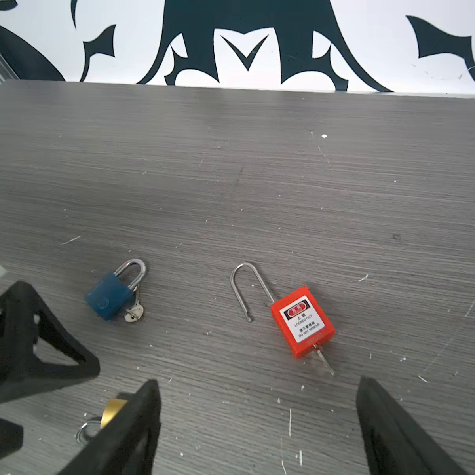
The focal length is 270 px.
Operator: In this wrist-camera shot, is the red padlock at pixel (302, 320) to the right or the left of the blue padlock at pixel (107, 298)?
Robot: Right.
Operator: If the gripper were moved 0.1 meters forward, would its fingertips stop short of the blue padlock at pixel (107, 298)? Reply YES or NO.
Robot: YES.
